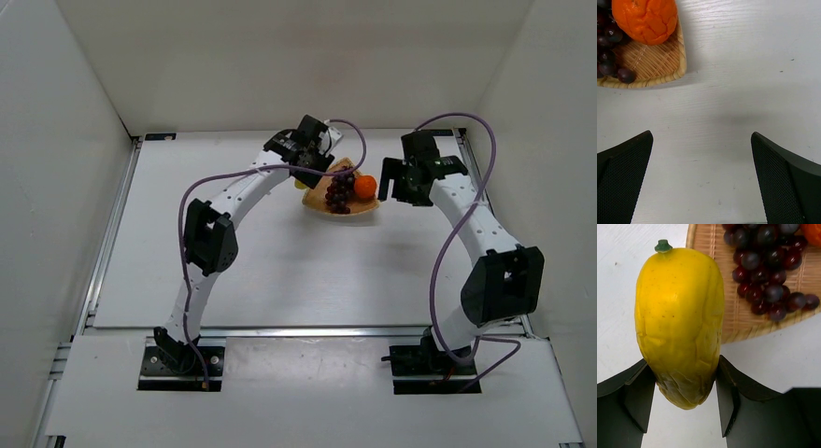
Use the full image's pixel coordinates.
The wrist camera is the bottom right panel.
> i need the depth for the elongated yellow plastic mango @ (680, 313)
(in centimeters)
8.0cm
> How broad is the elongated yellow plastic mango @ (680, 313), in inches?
1.9in
